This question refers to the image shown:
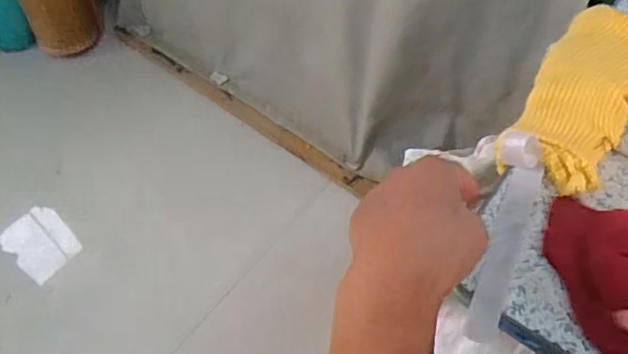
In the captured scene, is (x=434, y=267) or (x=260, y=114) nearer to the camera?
(x=434, y=267)

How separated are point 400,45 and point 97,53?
0.813m

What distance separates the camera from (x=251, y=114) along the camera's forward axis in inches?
43.72

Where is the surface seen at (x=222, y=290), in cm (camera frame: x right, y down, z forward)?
(-14.5, 18.0, 94.9)

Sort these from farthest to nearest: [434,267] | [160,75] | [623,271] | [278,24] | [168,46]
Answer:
[160,75], [168,46], [278,24], [623,271], [434,267]

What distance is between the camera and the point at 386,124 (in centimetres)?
92.8

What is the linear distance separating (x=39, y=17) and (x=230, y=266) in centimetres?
71.2

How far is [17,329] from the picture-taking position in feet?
3.169

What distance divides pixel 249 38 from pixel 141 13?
368mm

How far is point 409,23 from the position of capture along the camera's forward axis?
75.6 centimetres

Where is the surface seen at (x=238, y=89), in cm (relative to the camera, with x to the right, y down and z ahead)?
(-14.9, -17.3, 115.9)

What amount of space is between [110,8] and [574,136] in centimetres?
116.2

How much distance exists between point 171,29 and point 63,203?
1.317ft

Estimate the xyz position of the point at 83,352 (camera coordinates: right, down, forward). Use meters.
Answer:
(-0.376, 0.287, 0.995)

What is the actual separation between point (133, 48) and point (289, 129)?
0.474 m

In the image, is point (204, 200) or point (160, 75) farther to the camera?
point (160, 75)

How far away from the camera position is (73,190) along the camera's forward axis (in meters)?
1.073

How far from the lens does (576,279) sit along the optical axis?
1.229 feet

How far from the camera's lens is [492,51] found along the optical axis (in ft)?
2.442

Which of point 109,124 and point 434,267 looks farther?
point 109,124

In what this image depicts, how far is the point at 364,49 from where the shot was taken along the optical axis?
840 millimetres

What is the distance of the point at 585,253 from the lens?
0.379 metres

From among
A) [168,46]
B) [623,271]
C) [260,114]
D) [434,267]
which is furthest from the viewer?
[168,46]
